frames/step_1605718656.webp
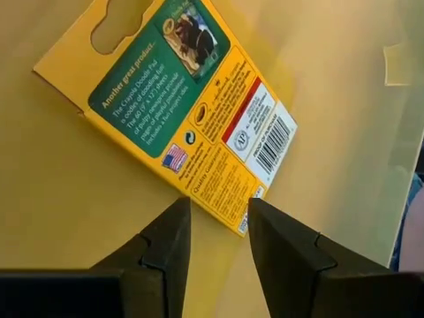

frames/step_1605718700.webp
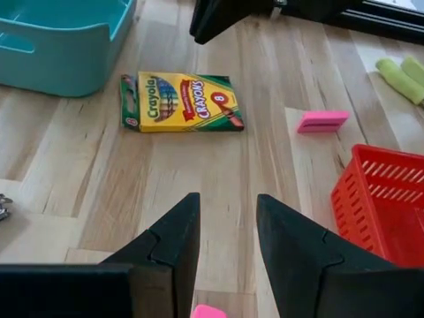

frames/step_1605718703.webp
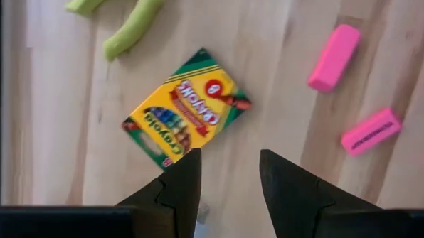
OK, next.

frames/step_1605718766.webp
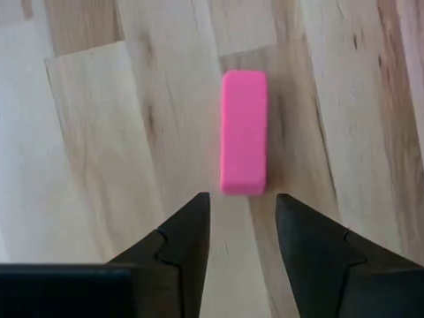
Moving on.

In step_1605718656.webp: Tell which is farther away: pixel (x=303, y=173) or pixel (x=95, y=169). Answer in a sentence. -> Pixel (x=303, y=173) is more distant.
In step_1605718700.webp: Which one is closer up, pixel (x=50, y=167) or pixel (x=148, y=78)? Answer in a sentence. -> It's pixel (x=50, y=167).
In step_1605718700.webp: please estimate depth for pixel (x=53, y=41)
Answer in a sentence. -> I'd say 0.23 meters.
